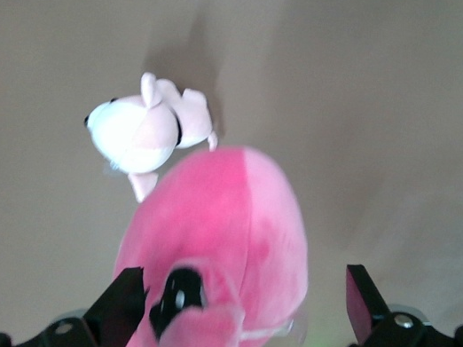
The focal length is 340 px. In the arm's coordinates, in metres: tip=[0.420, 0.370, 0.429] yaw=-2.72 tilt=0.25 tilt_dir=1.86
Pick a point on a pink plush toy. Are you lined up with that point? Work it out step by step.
Pink plush toy: pixel (216, 238)
Going straight down, the gripper lands at: (249, 228)
Gap right in the image ≈ -0.018 m
Gap up in the image ≈ -0.001 m
Image right, in the arm's axes = (cos(yaw), sin(yaw)) = (cos(-2.72), sin(-2.72)) = (-0.912, -0.409)
Image up, in the arm's axes = (-sin(yaw), cos(yaw)) = (0.409, -0.912)
Move = gap right · image right + gap up · image up = -0.018 · (-0.912, -0.409) + (-0.001) · (0.409, -0.912) = (0.016, 0.008) m
New position = tip + move = (0.420, 0.370) + (0.016, 0.008) = (0.436, 0.378) m
Distance to move = √(0.016² + 0.008²) = 0.018 m
Lined up (within 0.02 m)? 0.018 < 0.02, so yes
